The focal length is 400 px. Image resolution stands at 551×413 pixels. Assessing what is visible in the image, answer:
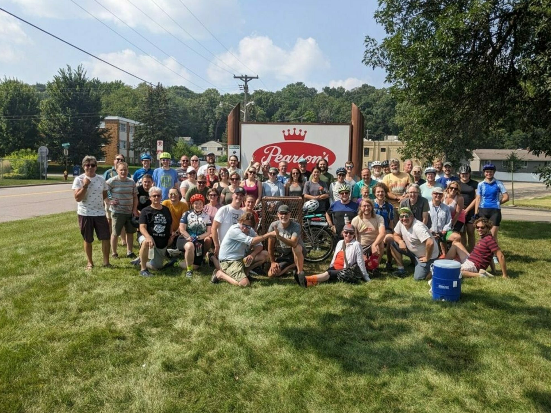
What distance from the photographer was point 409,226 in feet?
19.9

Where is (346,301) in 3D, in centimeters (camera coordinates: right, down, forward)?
(89, 119, 500)

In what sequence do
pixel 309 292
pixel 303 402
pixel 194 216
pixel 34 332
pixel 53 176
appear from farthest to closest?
pixel 53 176 → pixel 194 216 → pixel 309 292 → pixel 34 332 → pixel 303 402

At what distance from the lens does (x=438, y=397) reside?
302 cm

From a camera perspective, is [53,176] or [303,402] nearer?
[303,402]

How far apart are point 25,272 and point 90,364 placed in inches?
137

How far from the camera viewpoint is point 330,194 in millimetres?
7413

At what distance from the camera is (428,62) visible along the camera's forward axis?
889cm

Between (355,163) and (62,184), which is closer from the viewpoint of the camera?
(355,163)

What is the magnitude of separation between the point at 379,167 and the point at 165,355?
5865 mm

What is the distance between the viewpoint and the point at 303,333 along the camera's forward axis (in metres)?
4.06

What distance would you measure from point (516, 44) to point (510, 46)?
490mm

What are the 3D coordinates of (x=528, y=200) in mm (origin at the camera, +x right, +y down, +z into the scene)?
(16735, -408, 26410)

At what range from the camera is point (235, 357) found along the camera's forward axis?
3.58 m

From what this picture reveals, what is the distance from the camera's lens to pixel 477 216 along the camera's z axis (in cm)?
746

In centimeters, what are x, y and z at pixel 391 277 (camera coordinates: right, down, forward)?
(177, 109, 607)

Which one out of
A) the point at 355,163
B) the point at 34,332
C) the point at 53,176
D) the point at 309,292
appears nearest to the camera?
the point at 34,332

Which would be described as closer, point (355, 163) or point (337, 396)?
point (337, 396)

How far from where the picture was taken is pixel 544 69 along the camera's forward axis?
25.3 feet

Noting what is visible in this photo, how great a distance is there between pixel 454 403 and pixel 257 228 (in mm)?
4213

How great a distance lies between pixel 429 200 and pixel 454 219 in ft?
1.63

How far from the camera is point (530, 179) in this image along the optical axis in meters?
55.0

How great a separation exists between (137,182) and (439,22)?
7448 mm
